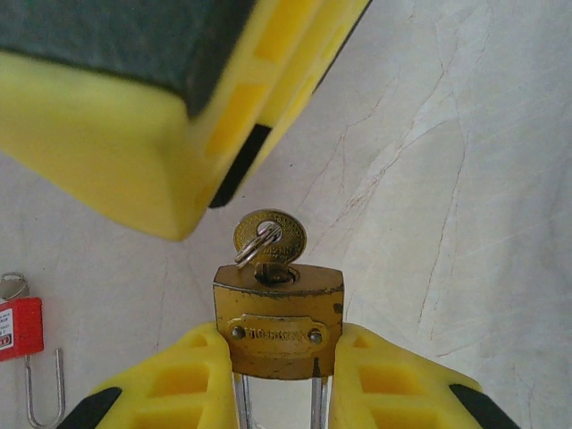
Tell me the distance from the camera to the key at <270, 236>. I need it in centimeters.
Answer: 8.2
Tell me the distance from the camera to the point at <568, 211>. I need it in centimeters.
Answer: 16.8
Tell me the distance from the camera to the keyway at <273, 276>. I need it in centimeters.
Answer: 8.0
